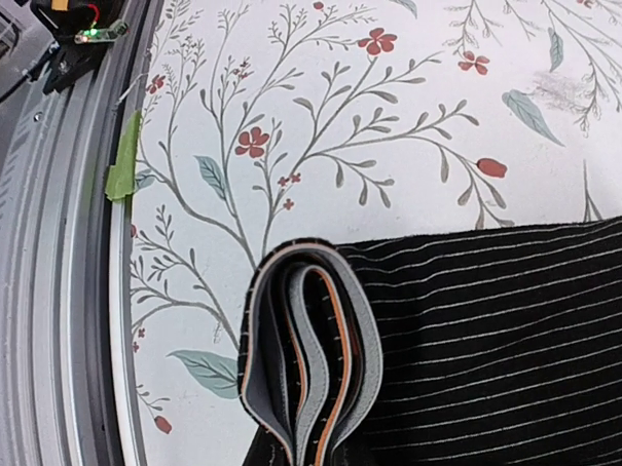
How far left/right must the TCP travel to sit in line with the green tape strip? Roughly is fine. Tell me briefly.
Roughly 11 cm left.
Looking at the wrist camera feed, what's the up/down separation between the green tape strip and the gripper's pointing line? Roughly is fine. Tell me briefly.
4 cm up relative to the gripper axis.
Please estimate the fingertips' distance from the underwear. Roughly is fine. Tell me briefly.
I estimate 5 cm.
distance from camera to the green tape strip? Roughly is fine. Tell me briefly.
Around 18 cm.
